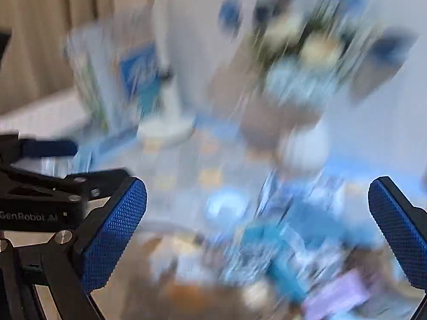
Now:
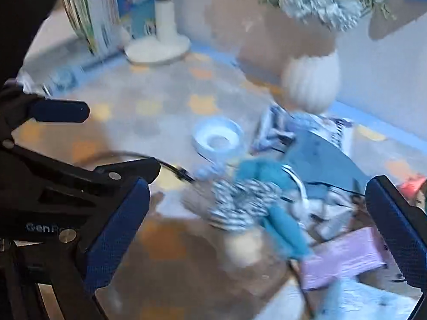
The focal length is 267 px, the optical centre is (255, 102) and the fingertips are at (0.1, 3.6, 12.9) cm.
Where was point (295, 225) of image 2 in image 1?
[295, 272]
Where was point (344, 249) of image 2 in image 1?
[336, 290]
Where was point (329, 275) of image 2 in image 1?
[325, 311]
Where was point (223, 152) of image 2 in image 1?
[230, 221]
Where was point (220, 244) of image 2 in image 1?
[231, 296]
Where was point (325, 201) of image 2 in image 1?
[320, 252]
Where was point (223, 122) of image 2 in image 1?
[229, 193]
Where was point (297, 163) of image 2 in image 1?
[294, 223]
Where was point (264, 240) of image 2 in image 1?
[269, 286]
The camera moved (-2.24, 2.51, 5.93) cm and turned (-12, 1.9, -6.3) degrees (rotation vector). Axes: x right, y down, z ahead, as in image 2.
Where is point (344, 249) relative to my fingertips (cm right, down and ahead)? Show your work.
Match in image 1: (336, 290)
Lens distortion: large, but it mostly cancels out here
Without the rotation = (336, 290) rotated by (12, -1.9, 6.3) degrees = (302, 221)
Parallax in x = 302 - 344 = -42 px
Pixels from centre = 302 - 255 = 47 px
Depth = (focal length · move right - pixels from centre · move ahead) / parallax = (267 · (-2.24) - 47 · 5.93) / (-42) = (-598.08 - 278.71) / (-42) = -876.79 / (-42) = 20.9 cm
Right of the camera ≈ 8.2 cm
Down from the camera ≈ 13.5 cm
From the fingertips = (right, down, depth) - fingertips = (8.2, 13.5, 20.9) - (0.1, 3.6, 12.9) = (8.1, 9.9, 8.0) cm
Between the fingers? no
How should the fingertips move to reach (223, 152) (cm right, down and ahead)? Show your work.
Match in image 1: (230, 221)
Lens distortion: too large to triangulate
Depth ≈ 32.9 cm
Right of the camera ≈ -4.1 cm
Down from the camera ≈ 6.3 cm
From the fingertips = (right, down, depth) - fingertips = (-4.1, 6.3, 32.9) - (0.1, 3.6, 12.9) = (-4.2, 2.7, 20.0) cm
Between the fingers? no
